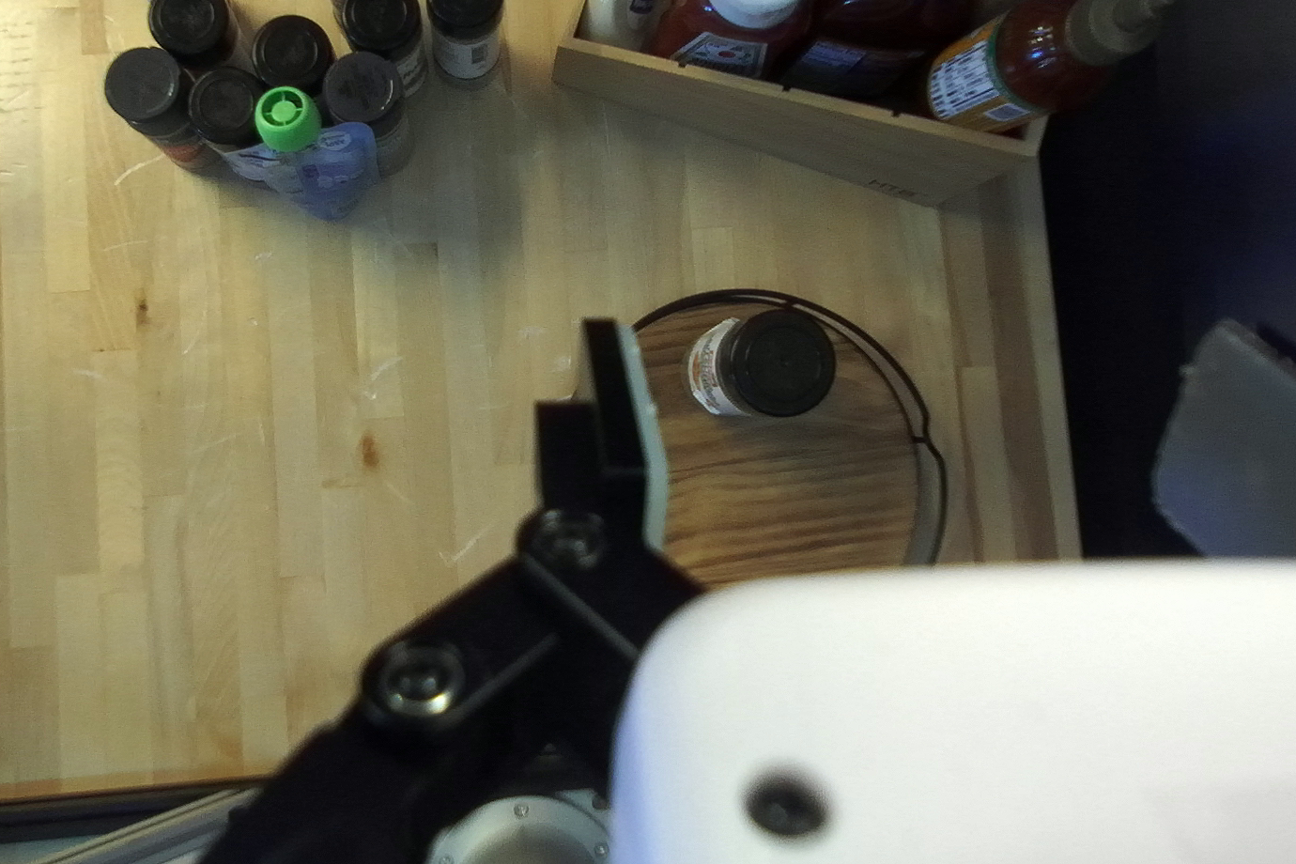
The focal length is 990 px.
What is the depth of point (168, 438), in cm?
63.4
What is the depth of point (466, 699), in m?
0.093
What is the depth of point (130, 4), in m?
0.655
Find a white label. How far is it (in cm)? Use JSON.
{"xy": [732, 55], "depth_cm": 57.7}
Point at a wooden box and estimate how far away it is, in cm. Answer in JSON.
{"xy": [876, 146], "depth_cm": 58.9}
